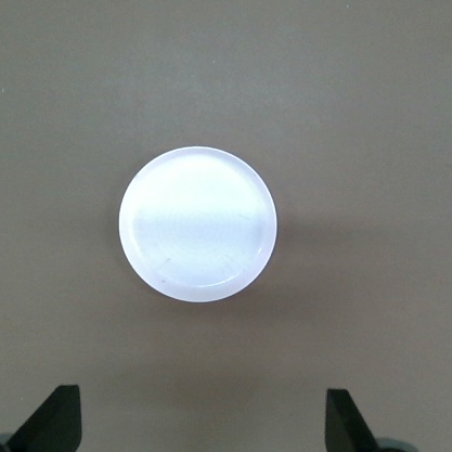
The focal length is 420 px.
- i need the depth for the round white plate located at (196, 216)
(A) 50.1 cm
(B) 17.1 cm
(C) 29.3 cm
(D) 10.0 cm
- A
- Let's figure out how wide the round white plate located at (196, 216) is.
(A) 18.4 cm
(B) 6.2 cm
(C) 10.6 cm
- A
